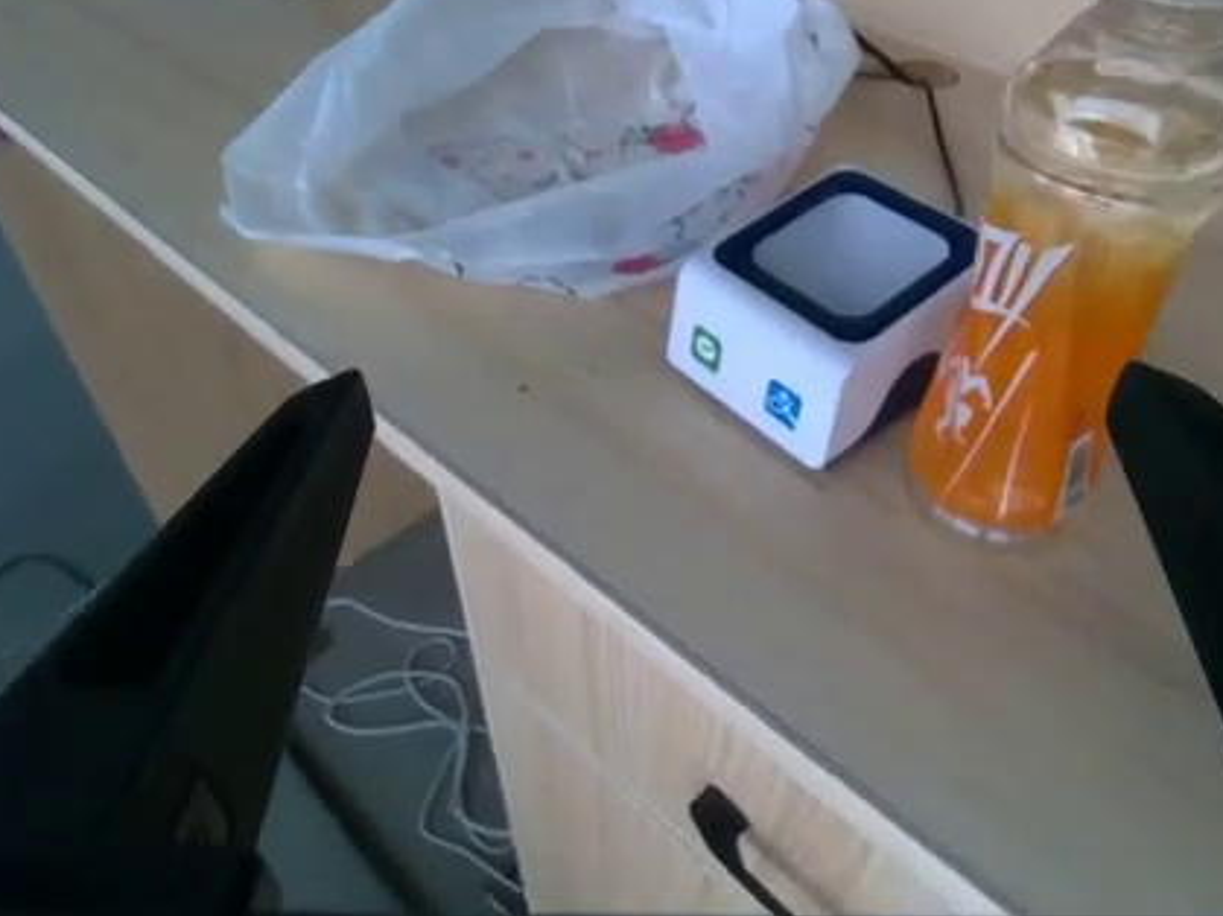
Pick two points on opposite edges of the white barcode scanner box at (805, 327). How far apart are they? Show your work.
Actual span ≈ 12.6 cm
Endpoints: (740, 416), (904, 193)
Span in the image = √((904 − 740)² + (416 − 193)²) = 277 px
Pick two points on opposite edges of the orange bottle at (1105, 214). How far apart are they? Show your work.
Actual span ≈ 6.0 cm
Endpoints: (992, 164), (1187, 251)
Span in the image = √((1187 − 992)² + (251 − 164)²) = 214 px
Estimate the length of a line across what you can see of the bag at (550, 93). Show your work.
Actual span ≈ 29.9 cm
Endpoints: (316, 61), (816, 130)
Span in the image = √((816 − 316)² + (130 − 61)²) = 505 px
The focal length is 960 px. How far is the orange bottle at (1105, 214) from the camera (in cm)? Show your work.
Depth = focal length × actual span / span in the image = 960 × 6.0 / 214 = 26.9 cm
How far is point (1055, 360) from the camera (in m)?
0.308
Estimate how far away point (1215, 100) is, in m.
0.243
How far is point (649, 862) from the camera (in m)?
0.500
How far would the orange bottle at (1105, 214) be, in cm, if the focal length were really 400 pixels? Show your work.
Depth = focal length × actual span / span in the image = 400 × 6.0 / 214 = 11.2 cm
